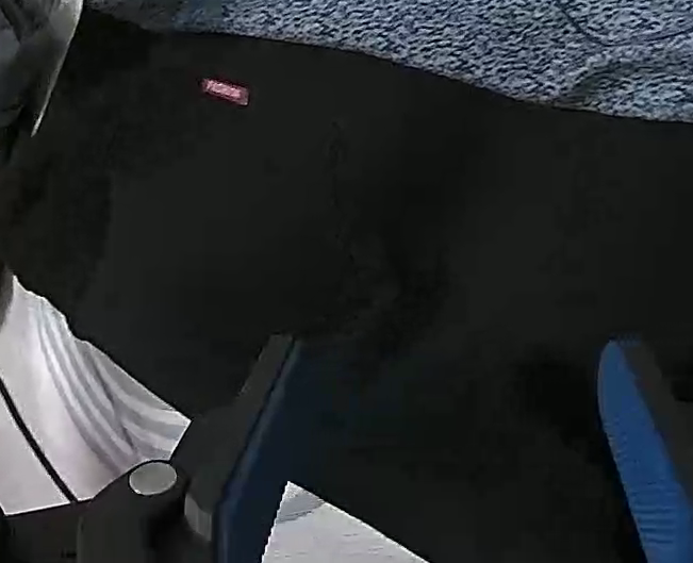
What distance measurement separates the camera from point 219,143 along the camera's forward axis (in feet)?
0.815

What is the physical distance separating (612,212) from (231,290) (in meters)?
0.142

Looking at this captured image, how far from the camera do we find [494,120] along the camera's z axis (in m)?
0.186

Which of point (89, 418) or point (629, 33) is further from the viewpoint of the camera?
point (89, 418)

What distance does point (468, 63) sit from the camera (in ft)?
0.620

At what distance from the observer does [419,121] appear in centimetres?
20.0

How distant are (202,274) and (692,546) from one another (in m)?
0.214

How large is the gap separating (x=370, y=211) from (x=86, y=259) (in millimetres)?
169

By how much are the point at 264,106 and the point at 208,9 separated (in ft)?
0.197

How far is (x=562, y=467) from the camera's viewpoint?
0.169 metres

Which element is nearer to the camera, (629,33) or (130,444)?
(629,33)

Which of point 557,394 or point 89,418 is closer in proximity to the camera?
point 557,394

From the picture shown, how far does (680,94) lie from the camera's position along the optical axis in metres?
0.153

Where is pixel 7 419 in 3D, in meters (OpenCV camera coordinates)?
(-0.255, 0.109, 0.439)

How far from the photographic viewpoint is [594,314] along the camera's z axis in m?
0.167

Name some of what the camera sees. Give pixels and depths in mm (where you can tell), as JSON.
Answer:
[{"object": "small pink label", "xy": [223, 90], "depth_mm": 247}, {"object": "black cable", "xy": [19, 415]}, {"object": "black pants", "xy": [576, 227], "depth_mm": 172}]

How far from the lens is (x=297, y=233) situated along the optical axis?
0.746 ft

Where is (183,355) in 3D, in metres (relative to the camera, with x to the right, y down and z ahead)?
(-0.067, 0.031, 0.264)
